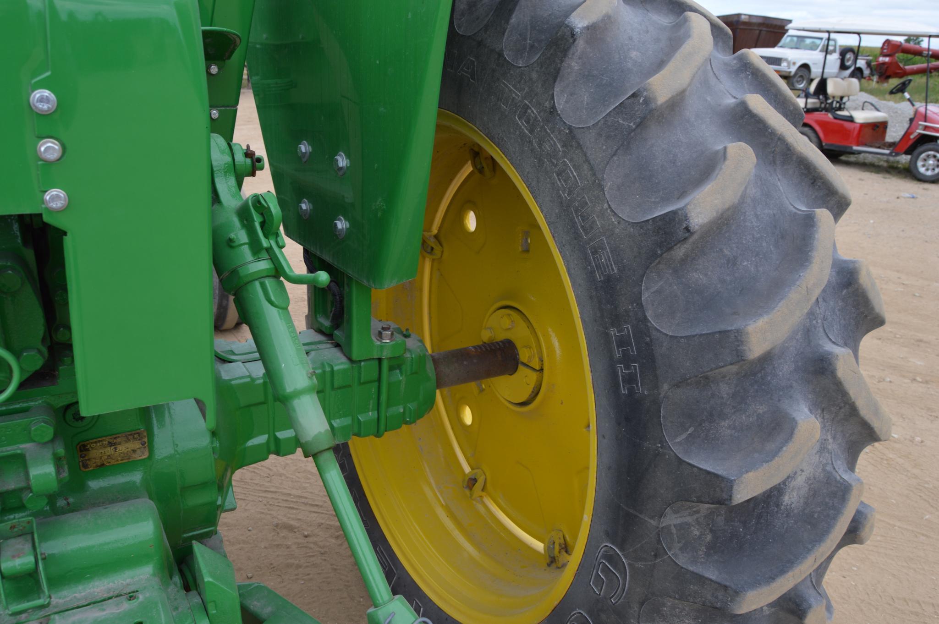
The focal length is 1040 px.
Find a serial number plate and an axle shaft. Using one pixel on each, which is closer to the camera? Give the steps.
Serial number plate: pixel (112, 450), depth ≈ 143.5 cm
Axle shaft: pixel (475, 363), depth ≈ 178.3 cm
Depths: 143.5 < 178.3
Closer to the camera: serial number plate
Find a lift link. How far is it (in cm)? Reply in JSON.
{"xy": [286, 352], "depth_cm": 133.7}
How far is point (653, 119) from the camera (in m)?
1.343
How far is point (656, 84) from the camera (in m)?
1.338
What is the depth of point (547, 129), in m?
1.410
